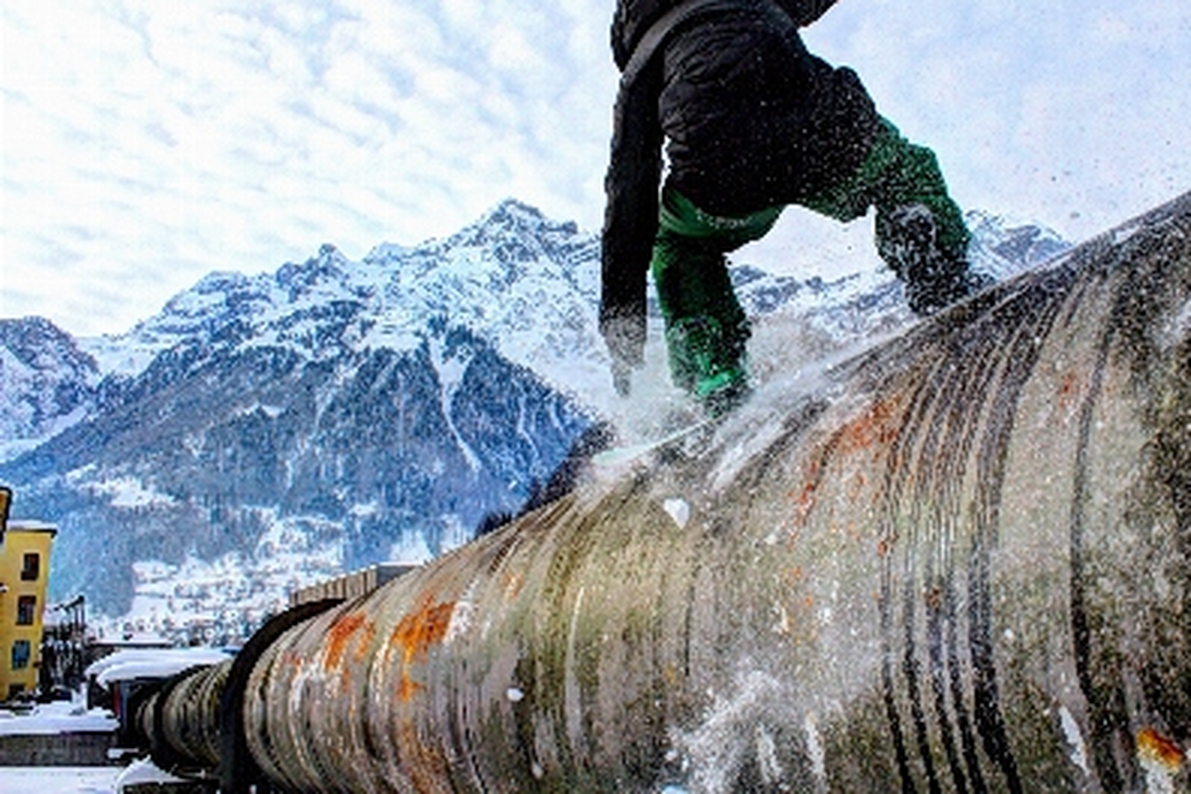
<question>the green pants at pixel [720, 236] broader than 0.83 feet</question>
<answer>Yes.</answer>
<question>How far into the scene is the green pants at pixel [720, 236], counting from the camera? Answer in a sentence.</question>
<answer>It's 14.1 feet away.</answer>
<question>Please tell me the depth of the snowboarder at pixel [747, 163] as seen from the camera. Tell me briefly.</question>
<answer>12.6 feet, roughly.</answer>
